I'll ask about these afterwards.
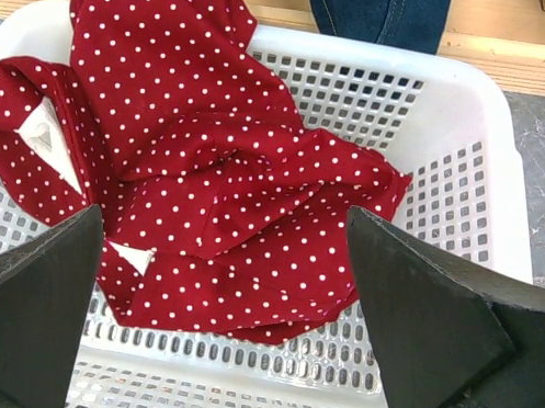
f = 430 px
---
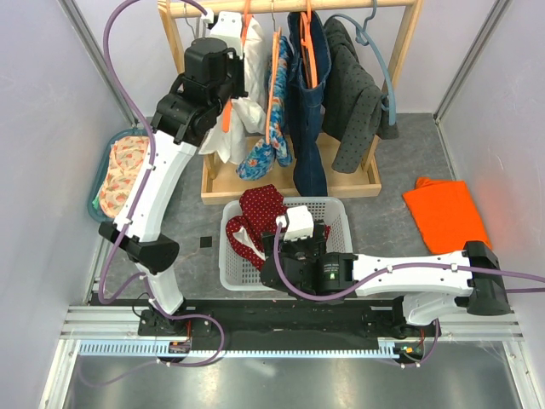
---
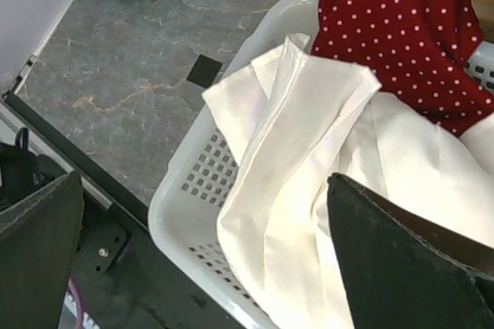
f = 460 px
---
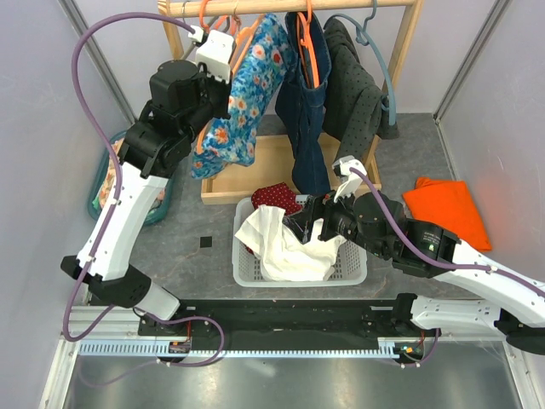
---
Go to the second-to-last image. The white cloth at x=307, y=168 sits 206 mm from the gripper's fingertips.
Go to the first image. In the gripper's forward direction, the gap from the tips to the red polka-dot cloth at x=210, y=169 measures 92 mm.
